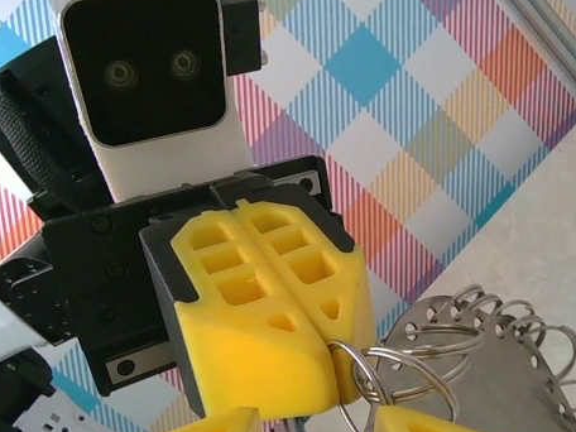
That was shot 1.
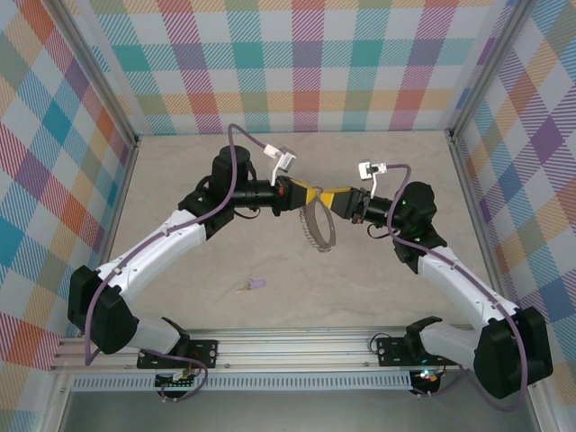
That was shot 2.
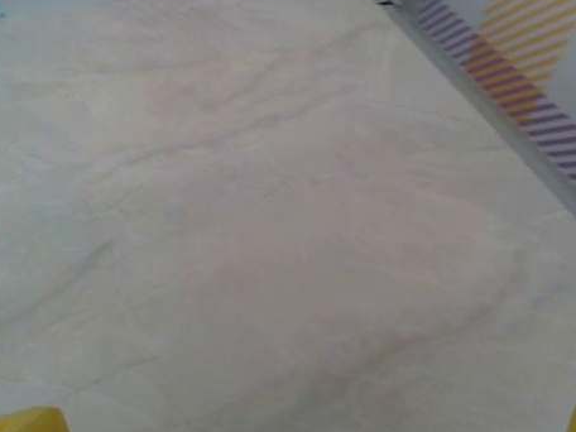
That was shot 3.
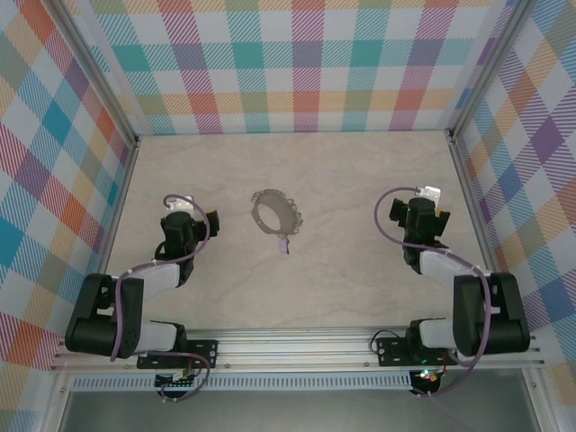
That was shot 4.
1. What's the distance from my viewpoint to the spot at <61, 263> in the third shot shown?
The z-distance from the camera to the spot at <61, 263> in the third shot shown is 24.3 cm.
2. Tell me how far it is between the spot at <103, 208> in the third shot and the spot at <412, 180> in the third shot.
distance from the spot at <103, 208> in the third shot to the spot at <412, 180> in the third shot is roughly 17.0 cm
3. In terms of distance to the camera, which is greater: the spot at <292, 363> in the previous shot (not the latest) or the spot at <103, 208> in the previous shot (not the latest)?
Of the spot at <292, 363> in the previous shot (not the latest) and the spot at <103, 208> in the previous shot (not the latest), the one with the larger depth is the spot at <103, 208> in the previous shot (not the latest).
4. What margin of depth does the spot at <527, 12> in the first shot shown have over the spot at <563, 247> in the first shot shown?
Measured from the camera, the spot at <527, 12> in the first shot shown sits behind the spot at <563, 247> in the first shot shown by 19.1 cm.
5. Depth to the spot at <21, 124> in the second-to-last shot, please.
The spot at <21, 124> in the second-to-last shot is at a depth of 31.0 cm.
